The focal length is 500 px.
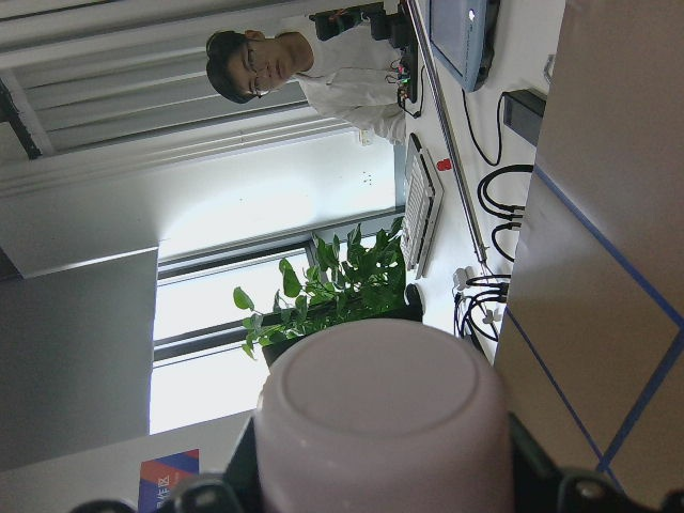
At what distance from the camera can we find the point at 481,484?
0.096m

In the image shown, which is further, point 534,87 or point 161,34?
point 534,87

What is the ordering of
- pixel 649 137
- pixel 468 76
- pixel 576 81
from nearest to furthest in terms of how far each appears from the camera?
pixel 649 137
pixel 576 81
pixel 468 76

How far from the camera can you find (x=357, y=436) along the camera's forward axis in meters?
0.093

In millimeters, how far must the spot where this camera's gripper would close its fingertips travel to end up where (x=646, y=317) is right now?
367

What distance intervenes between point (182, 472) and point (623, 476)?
2405 millimetres

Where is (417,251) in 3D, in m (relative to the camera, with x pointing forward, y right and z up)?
(1.330, 0.195, 0.013)

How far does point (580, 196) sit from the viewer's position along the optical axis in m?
0.480

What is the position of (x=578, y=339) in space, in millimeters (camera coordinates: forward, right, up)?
(543, 256, -91)

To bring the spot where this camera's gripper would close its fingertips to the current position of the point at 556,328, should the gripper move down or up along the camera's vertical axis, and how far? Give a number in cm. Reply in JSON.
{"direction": "down", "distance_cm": 2.8}

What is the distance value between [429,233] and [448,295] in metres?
0.162

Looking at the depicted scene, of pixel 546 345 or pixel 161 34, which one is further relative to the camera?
pixel 546 345

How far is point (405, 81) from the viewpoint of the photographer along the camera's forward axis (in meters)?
1.126

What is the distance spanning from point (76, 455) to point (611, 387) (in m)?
2.843

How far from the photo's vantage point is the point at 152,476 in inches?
97.65

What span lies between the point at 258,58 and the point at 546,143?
1.055 m

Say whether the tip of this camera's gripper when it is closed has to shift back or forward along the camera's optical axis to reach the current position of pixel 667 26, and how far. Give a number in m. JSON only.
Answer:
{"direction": "forward", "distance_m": 0.177}

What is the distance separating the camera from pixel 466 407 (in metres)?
0.099

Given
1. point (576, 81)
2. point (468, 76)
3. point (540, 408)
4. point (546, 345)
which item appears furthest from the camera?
point (468, 76)

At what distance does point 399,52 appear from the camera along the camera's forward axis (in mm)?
1176

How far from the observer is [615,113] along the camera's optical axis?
0.407 meters

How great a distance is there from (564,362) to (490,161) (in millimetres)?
374

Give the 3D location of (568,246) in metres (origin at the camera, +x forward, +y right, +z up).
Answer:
(0.521, 0.235, 0.011)

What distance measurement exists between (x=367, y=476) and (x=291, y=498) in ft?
0.064

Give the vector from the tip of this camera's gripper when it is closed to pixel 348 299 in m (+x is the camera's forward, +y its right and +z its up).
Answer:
(2.868, 0.017, -0.206)

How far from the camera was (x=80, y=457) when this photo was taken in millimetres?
2591

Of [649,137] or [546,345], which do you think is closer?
[649,137]
